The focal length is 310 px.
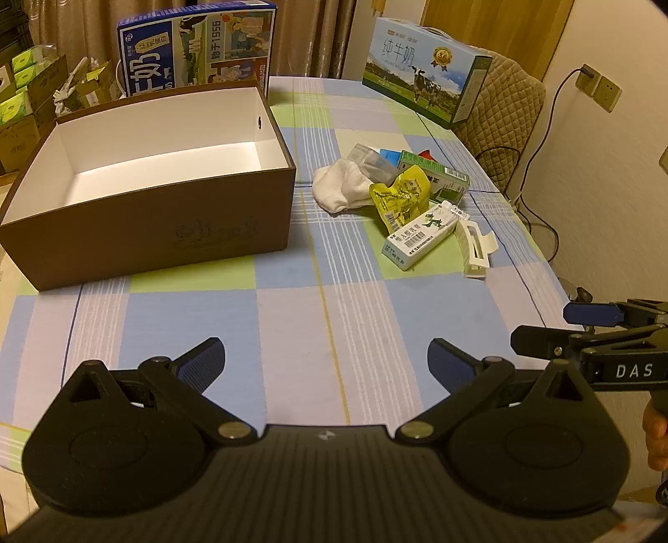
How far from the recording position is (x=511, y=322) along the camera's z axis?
350mm

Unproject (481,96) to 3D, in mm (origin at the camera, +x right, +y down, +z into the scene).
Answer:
(468, -508, 756)

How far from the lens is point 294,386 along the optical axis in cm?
27.3

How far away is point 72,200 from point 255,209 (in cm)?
34.3

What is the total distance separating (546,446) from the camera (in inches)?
1.74

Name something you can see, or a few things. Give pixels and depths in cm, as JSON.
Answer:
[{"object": "open brown box", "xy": [146, 209], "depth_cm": 25.3}, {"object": "checked tablecloth", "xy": [292, 317], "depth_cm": 31.9}]

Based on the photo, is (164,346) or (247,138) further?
(247,138)

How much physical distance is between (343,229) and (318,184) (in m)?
0.078

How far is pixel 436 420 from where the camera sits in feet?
0.204

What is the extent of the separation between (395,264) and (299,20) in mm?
1502

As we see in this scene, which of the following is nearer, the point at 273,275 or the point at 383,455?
the point at 383,455

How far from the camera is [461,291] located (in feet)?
1.217

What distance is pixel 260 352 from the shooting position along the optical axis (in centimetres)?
28.9

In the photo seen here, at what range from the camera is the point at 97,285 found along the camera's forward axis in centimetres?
29.6

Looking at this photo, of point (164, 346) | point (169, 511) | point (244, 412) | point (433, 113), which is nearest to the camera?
point (169, 511)

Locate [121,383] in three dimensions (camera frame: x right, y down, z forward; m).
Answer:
(-0.063, 0.036, 0.076)

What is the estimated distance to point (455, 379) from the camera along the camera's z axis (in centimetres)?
10.7

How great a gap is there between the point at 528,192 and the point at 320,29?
4.006 feet
